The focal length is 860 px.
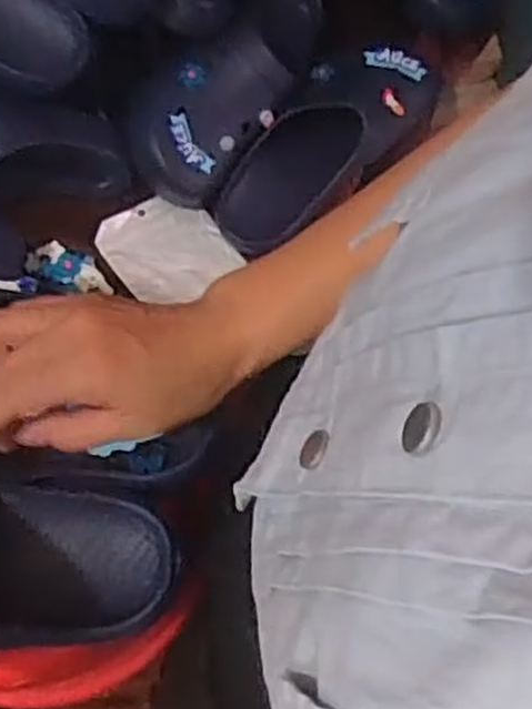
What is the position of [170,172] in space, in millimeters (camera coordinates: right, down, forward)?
(-97, -186, 863)

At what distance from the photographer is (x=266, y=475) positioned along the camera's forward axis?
0.345 m

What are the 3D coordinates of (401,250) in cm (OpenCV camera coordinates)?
(4.3, -3.4, 27.8)

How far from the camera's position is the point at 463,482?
22.2cm

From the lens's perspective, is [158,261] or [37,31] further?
[158,261]

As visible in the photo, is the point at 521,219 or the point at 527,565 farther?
the point at 521,219

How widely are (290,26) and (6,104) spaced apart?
358 mm

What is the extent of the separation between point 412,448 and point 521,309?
48 millimetres

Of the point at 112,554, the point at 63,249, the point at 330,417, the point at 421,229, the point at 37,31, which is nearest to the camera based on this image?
the point at 421,229

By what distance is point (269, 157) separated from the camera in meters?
0.869

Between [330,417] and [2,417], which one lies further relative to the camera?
[2,417]

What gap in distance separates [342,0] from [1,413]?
2.314 feet

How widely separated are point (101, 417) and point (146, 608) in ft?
0.420

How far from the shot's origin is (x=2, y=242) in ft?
2.627

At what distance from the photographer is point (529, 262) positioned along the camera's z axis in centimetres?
22.7

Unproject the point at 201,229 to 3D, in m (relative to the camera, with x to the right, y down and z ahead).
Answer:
(-0.066, -0.129, 0.873)

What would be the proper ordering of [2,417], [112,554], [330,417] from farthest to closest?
[112,554], [2,417], [330,417]

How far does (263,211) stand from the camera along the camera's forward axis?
0.883 meters

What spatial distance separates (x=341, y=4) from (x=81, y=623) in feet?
2.381

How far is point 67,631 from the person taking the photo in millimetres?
472

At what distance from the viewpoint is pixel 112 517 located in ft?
1.661

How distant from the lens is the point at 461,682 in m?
0.206

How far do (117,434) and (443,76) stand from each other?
78.7 centimetres
